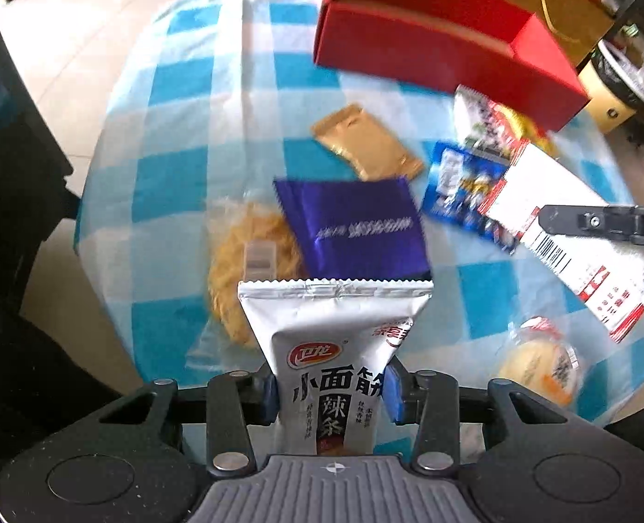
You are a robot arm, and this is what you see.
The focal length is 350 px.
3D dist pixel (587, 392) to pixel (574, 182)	19.9 cm.
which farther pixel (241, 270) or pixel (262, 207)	Pixel (262, 207).
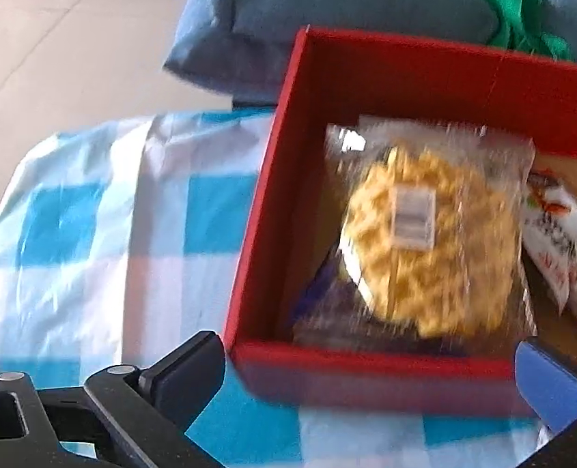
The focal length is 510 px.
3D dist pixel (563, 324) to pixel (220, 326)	17.5 cm.
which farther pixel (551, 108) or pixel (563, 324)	Pixel (551, 108).
